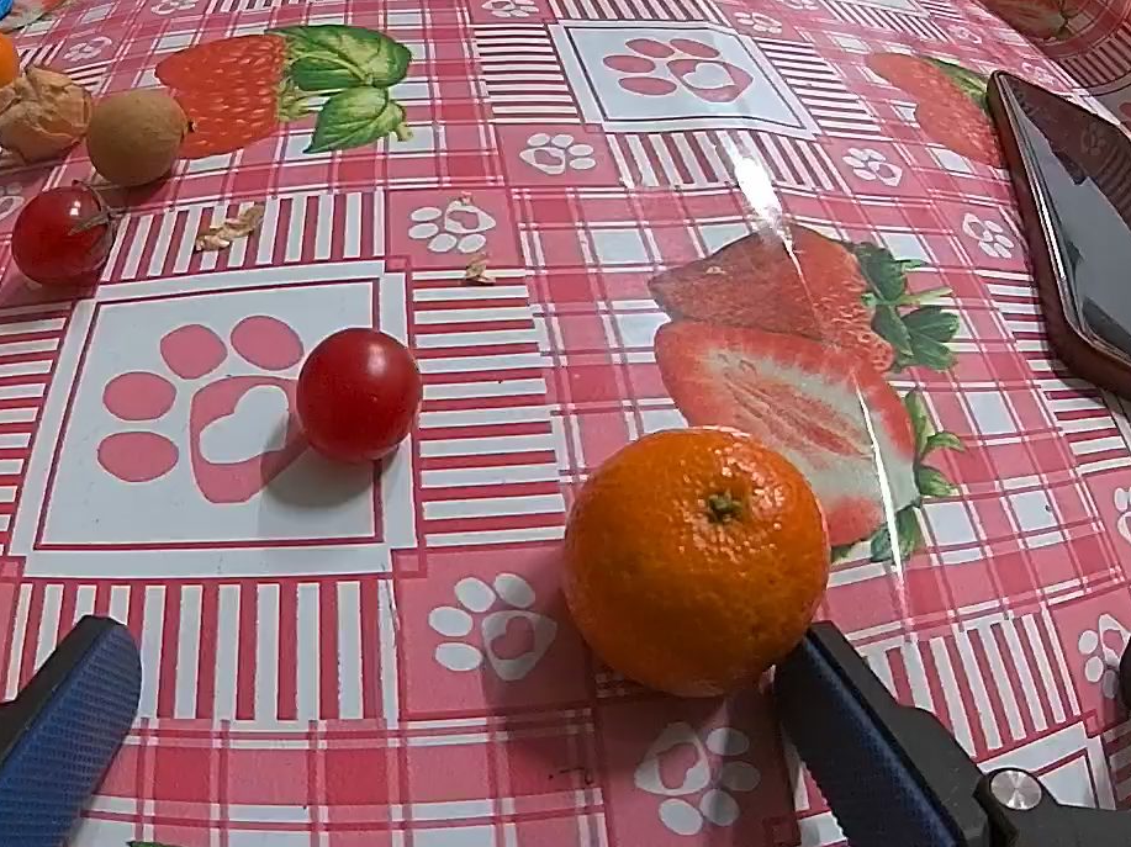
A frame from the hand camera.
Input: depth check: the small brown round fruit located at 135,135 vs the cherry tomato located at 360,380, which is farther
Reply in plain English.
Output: Of the small brown round fruit located at 135,135 and the cherry tomato located at 360,380, the more remote from the camera is the small brown round fruit.
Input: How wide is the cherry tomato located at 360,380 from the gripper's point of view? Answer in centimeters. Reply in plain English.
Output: The span of the cherry tomato located at 360,380 from edge to edge is 2.1 cm.
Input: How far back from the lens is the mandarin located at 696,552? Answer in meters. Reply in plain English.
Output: The z-distance from the camera to the mandarin located at 696,552 is 0.093 m.
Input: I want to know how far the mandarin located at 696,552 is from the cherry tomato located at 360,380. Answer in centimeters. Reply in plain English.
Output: The real-world distance between the mandarin located at 696,552 and the cherry tomato located at 360,380 is approximately 6.2 cm.
